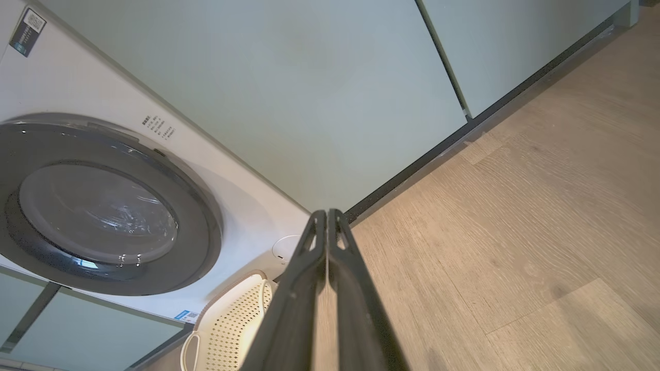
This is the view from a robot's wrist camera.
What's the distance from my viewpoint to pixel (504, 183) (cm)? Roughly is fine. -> 52
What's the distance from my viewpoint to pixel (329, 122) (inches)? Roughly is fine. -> 19
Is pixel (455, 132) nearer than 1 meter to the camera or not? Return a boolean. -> true
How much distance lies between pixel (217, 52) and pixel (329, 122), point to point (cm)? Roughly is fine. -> 22
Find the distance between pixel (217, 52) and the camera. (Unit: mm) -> 379
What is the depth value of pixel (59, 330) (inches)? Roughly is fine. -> 28
